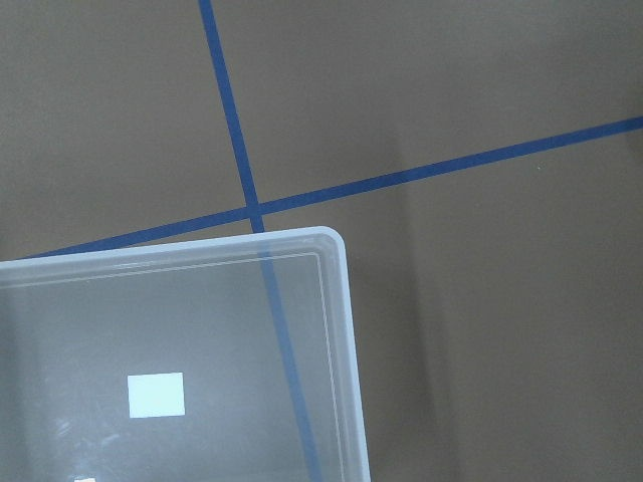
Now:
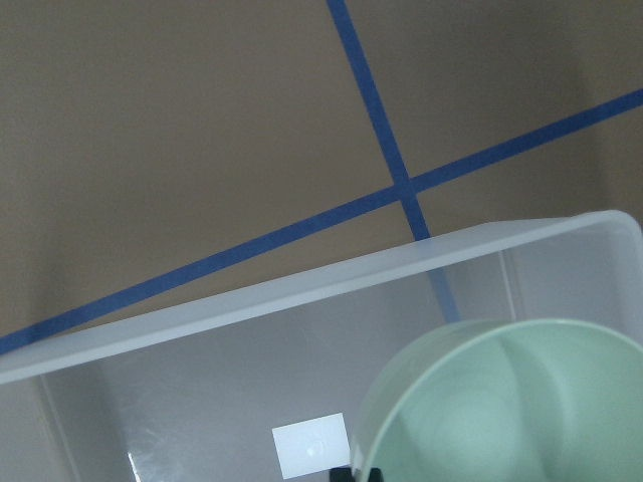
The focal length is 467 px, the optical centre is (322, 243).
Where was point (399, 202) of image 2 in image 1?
[248, 219]
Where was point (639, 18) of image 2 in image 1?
[448, 109]
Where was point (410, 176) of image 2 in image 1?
[259, 201]
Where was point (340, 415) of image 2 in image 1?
[180, 374]
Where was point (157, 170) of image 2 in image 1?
[79, 172]
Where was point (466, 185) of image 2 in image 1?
[301, 214]
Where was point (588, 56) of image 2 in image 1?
[404, 132]
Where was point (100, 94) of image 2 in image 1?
[51, 116]
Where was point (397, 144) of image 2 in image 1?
[253, 177]
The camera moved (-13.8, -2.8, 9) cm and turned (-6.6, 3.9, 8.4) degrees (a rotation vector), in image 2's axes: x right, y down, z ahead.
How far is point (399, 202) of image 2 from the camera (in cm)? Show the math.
In image 1: (248, 219)
Lens distortion: small
With the camera's turn undone = (248, 219) rotated by (6.6, -3.9, -8.4) degrees = (207, 178)
Parallax in x = 207 - 399 = -192 px
Pixels from centre = 207 - 322 = -115 px
Depth = (focal length * move right - pixels from centre * move ahead) / parallax = (467 * (-13.8) - (-115) * 9) / (-192) = (-6444.6 - (-1035)) / (-192) = -5409.6 / (-192) = 28.2 cm
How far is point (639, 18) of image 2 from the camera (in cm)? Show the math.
In image 1: (448, 109)
Lens distortion: small
With the camera's turn undone = (448, 109) rotated by (6.6, -3.9, -8.4) degrees = (394, 36)
Parallax in x = 394 - 639 = -245 px
Pixels from centre = 394 - 322 = 72 px
Depth = (focal length * move right - pixels from centre * move ahead) / parallax = (467 * (-13.8) - 72 * 9) / (-245) = (-6444.6 - 648) / (-245) = -7092.6 / (-245) = 28.9 cm
